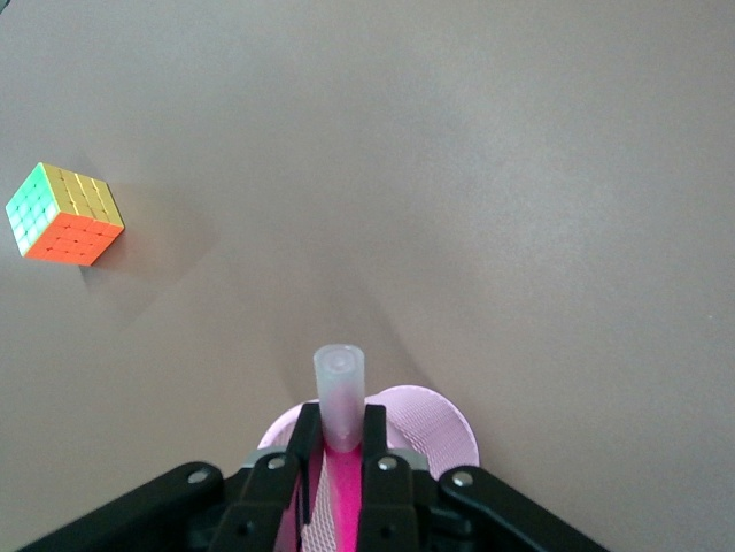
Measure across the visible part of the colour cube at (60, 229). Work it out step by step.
Physical span ≈ 8.2 cm
Opposite edges: (51, 261), (78, 173)
Apparent span = √((78 - 51)² + (261 - 173)²) = 92 px
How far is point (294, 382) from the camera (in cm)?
31.3
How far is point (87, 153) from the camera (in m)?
0.445
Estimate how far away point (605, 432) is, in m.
0.229
